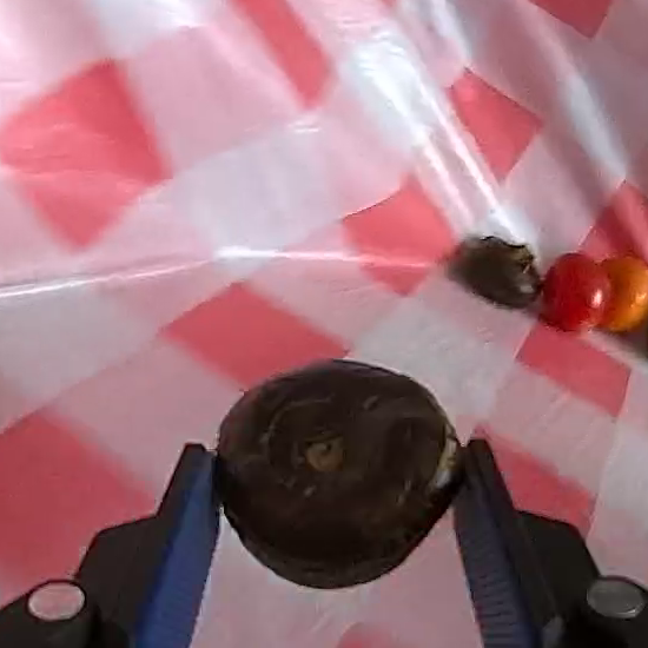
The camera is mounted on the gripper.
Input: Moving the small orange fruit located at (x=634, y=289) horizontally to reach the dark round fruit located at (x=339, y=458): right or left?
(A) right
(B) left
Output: B
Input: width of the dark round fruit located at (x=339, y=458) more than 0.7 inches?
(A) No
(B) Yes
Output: B
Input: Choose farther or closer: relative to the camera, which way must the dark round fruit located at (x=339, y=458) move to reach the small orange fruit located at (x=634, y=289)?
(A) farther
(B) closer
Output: A
